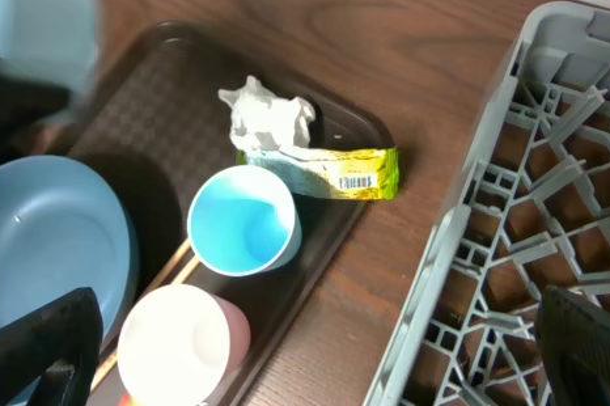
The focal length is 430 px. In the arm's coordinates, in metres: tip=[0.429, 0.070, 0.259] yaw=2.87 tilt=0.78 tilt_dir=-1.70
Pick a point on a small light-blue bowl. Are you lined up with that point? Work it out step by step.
Small light-blue bowl: at (32, 240)
Where the gripper would land if it went straight down: (369, 321)
Gap right in the picture ≈ -0.318 m
Gap up in the picture ≈ 0.071 m
Picture right, in the arm's axes = (cos(yaw), sin(yaw)) = (cos(2.87), sin(2.87)) = (-0.963, 0.268)
Picture up, in the arm's axes = (-sin(yaw), cos(yaw)) = (-0.268, -0.963)
Move = gap right · picture right + gap up · picture up = -0.318 · (-0.963, 0.268) + 0.071 · (-0.268, -0.963) = (0.287, -0.154) m
New position = tip + move = (0.429, 0.070) + (0.287, -0.154) = (0.716, -0.084) m
Distance to move = √(0.287² + (-0.154)²) = 0.326 m
Lined up (within 0.02 m)? 0.326 ≥ 0.02, so no
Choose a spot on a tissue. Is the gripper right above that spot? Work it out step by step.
Tissue: at (270, 118)
Where the gripper would land if it went straight down: (369, 321)
Gap right in the picture ≈ -0.080 m
Gap up in the picture ≈ 0.170 m
Picture right, in the arm's axes = (cos(yaw), sin(yaw)) = (cos(2.87), sin(2.87)) = (-0.963, 0.268)
Picture up, in the arm's axes = (-sin(yaw), cos(yaw)) = (-0.268, -0.963)
Move = gap right · picture right + gap up · picture up = -0.080 · (-0.963, 0.268) + 0.170 · (-0.268, -0.963) = (0.031, -0.185) m
New position = tip + move = (0.429, 0.070) + (0.031, -0.185) = (0.460, -0.115) m
Distance to move = √(0.031² + (-0.185)²) = 0.188 m
Lined up (within 0.02 m)? 0.188 ≥ 0.02, so no
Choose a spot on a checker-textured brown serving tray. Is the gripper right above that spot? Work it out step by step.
Checker-textured brown serving tray: at (148, 138)
Where the gripper would land if it went straight down: (369, 321)
Gap right in the picture ≈ -0.213 m
Gap up in the picture ≈ 0.171 m
Picture right, in the arm's axes = (cos(yaw), sin(yaw)) = (cos(2.87), sin(2.87)) = (-0.963, 0.268)
Picture up, in the arm's axes = (-sin(yaw), cos(yaw)) = (-0.268, -0.963)
Move = gap right · picture right + gap up · picture up = -0.213 · (-0.963, 0.268) + 0.171 · (-0.268, -0.963) = (0.159, -0.222) m
New position = tip + move = (0.429, 0.070) + (0.159, -0.222) = (0.588, -0.152) m
Distance to move = √(0.159² + (-0.222)²) = 0.273 m
Lined up (within 0.02 m)? 0.273 ≥ 0.02, so no
